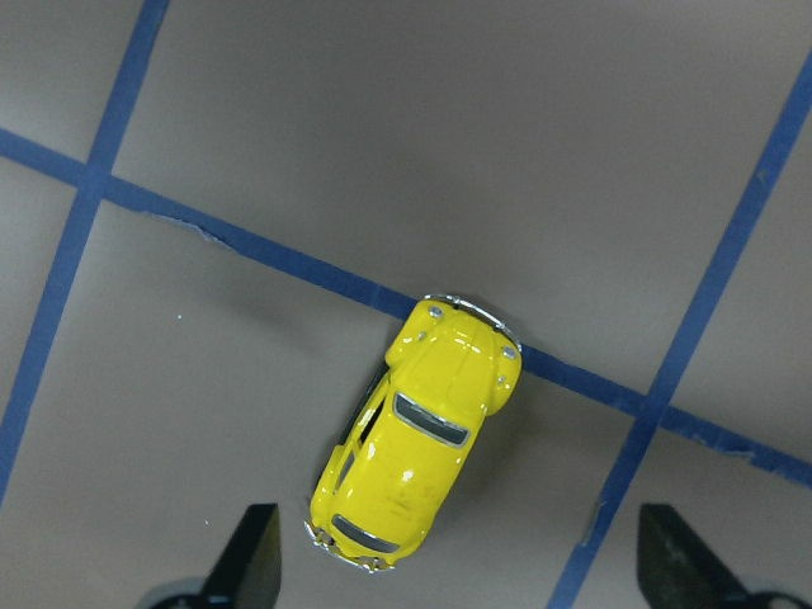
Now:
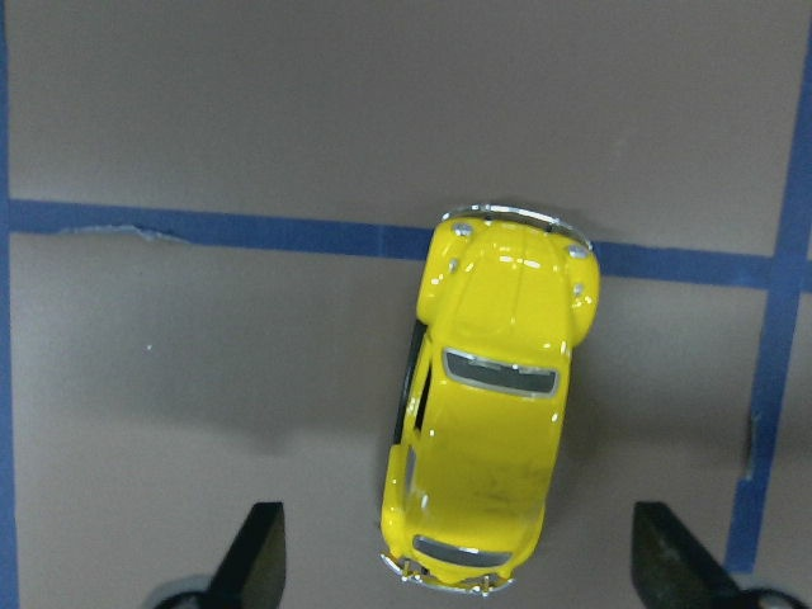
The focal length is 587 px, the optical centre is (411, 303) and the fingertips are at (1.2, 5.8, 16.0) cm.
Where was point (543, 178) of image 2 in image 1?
[505, 288]
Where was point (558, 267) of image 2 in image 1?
[493, 357]
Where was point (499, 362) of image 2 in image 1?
[431, 412]
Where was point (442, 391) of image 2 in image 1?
[386, 421]
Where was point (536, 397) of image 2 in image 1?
[449, 445]
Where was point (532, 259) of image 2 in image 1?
[477, 347]
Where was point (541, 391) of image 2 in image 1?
[453, 442]
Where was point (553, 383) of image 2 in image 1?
[464, 439]
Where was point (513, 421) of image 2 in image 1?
[429, 456]
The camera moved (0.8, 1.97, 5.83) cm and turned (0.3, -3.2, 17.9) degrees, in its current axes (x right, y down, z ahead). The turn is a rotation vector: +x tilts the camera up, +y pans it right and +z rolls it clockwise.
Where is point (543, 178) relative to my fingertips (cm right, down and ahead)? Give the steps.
Match in image 1: (505, 288)
Lens distortion: small
Corrected for the turn = (505, 288) rotated by (-0.3, 3.2, -17.9) degrees = (530, 257)
Parallax in y = 257 − 178 = 79 px
Pixels from centre = 257 − 303 = -46 px
Depth = (focal length × move down − pixels from centre × move ahead) ÷ parallax = (587 × 1.97 − (-46) × 5.83) ÷ 79 = (1156.39 − (-268.18)) ÷ 79 = 1424.57 ÷ 79 = 18.0 cm
Right of the camera = (x − centre x) × depth ÷ focal length = (543 − 411) × 18.0 ÷ 587 = 4.0 cm
Down from the camera = (y − centre y) × depth ÷ focal length = (178 − 303) × 18.0 ÷ 587 = -3.8 cm
From the fingertips = (right, down, depth) − fingertips = (4.0, -3.8, 18.0) − (1.2, 5.8, 16.0) = (2.8, -9.6, 2.0) cm
Between the fingers? no
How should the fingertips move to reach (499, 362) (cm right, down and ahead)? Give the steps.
Match in image 1: (431, 412)
Lens distortion: small
Corrected for the turn = (431, 412) rotated by (-0.3, 3.2, -17.9) degrees = (497, 399)
Parallax in y = 399 − 362 = 37 px
Pixels from centre = 399 − 303 = 96 px
Depth = (focal length × move down − pixels from centre × move ahead) ÷ parallax = (587 × 1.97 − 96 × 5.83) ÷ 37 = (1156.39 − 559.68) ÷ 37 = 596.71 ÷ 37 = 16.1 cm
Right of the camera = (x − centre x) × depth ÷ focal length = (499 − 411) × 16.1 ÷ 587 = 2.4 cm
Down from the camera = (y − centre y) × depth ÷ focal length = (362 − 303) × 16.1 ÷ 587 = 1.6 cm
From the fingertips = (right, down, depth) − fingertips = (2.4, 1.6, 16.1) − (1.2, 5.8, 16.0) = (1.2, -4.2, 0.1) cm
Between the fingers? no
